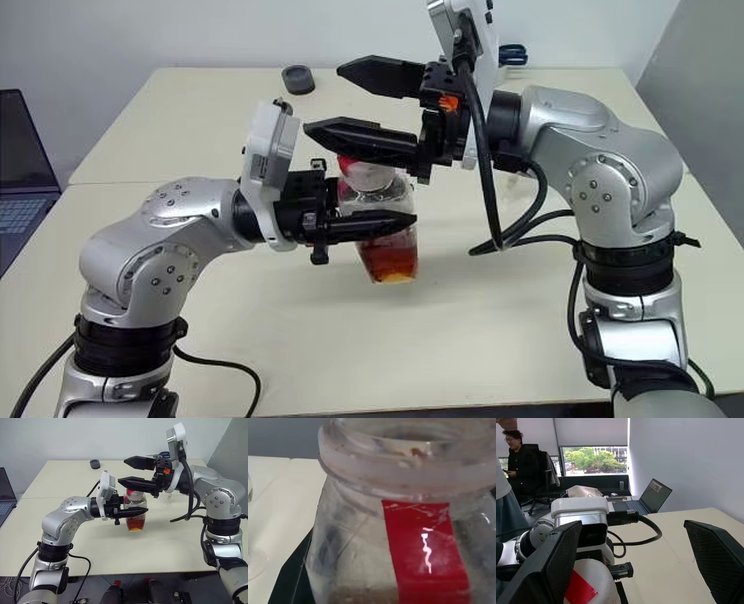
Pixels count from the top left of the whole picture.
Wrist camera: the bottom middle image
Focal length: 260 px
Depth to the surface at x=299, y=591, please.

around 6.4cm

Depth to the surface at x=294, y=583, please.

around 6.4cm

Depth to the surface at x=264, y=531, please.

around 42.8cm

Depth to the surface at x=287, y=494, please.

around 52.6cm

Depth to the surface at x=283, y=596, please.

around 6.4cm

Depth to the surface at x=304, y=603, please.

around 6.4cm

